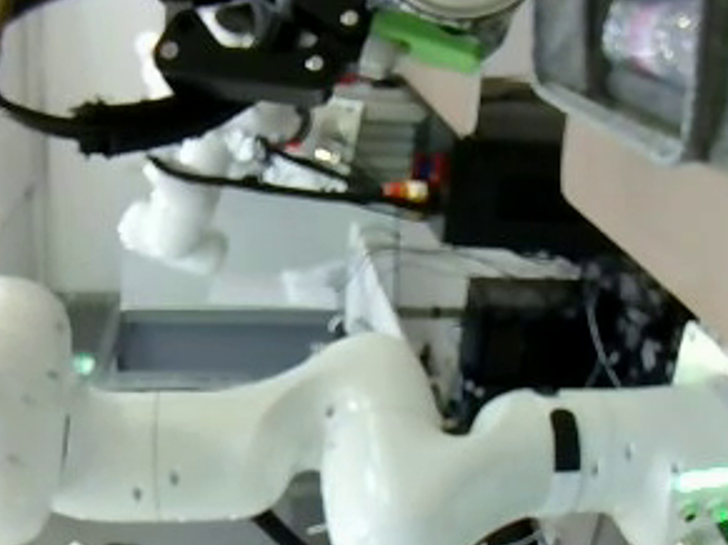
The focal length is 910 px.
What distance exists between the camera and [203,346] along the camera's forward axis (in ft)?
17.16

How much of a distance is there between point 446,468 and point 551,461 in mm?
95

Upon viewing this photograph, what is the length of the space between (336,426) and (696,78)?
40.3 cm

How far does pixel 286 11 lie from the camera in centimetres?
29.9

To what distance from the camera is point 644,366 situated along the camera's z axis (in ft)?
8.85

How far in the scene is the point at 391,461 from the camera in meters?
0.71

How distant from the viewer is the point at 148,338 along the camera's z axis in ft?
17.55

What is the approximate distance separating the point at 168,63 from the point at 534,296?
2708 mm

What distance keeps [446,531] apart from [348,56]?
1.599ft

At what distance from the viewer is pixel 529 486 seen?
2.421 feet

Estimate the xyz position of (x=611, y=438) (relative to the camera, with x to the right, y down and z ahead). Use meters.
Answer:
(0.212, 0.139, 0.758)

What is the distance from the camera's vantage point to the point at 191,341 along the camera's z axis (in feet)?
17.34

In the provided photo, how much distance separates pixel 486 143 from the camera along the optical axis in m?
1.82

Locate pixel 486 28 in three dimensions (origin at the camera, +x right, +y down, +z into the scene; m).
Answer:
(0.039, -0.079, 0.287)

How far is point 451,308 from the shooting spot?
305.7cm

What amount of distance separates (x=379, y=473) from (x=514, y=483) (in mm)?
117

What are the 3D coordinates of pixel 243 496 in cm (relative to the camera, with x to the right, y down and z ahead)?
(-9.6, 17.7, 71.3)
